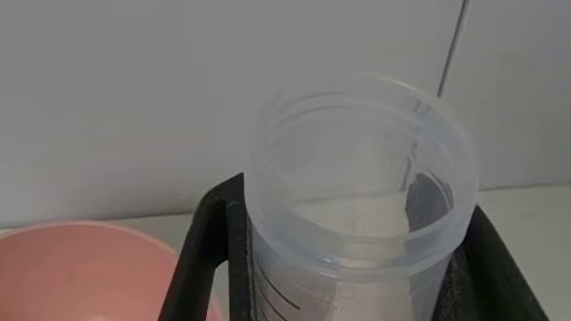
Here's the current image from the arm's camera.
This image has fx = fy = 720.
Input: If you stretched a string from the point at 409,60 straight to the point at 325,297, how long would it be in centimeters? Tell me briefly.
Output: Approximately 31.4 cm.
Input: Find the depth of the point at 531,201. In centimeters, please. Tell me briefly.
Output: About 48.8 cm from the camera.
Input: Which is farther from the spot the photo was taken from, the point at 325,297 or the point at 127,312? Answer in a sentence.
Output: It's the point at 127,312.
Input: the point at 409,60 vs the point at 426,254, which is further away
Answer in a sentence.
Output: The point at 409,60 sits farther back.
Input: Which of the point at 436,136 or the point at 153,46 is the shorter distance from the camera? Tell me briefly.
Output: the point at 436,136
